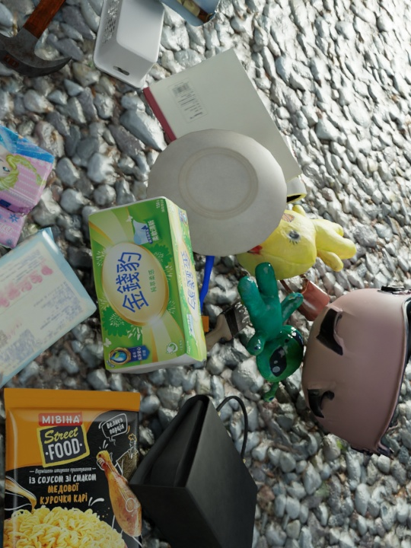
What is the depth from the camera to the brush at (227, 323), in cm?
91.9
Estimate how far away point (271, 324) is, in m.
0.907
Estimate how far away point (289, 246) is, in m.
0.951
